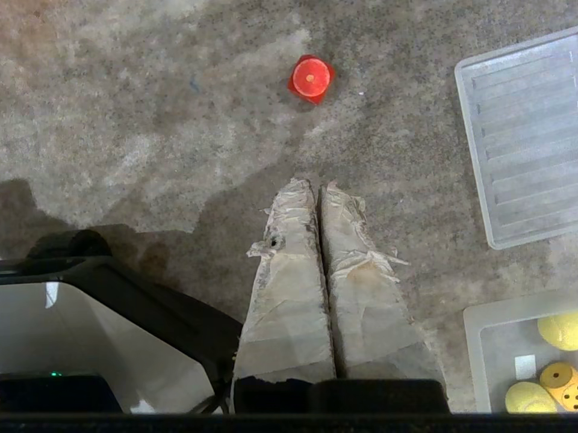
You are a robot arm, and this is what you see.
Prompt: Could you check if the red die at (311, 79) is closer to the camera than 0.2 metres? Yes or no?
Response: no

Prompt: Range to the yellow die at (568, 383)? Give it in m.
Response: ~0.555 metres

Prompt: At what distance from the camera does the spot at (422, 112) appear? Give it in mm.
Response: ~536 millimetres

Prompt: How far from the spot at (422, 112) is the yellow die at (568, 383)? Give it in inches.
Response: ~17.3 inches

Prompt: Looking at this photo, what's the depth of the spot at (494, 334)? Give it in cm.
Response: ~59.5 centimetres

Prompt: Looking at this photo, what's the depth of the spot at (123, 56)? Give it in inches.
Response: ~21.2 inches

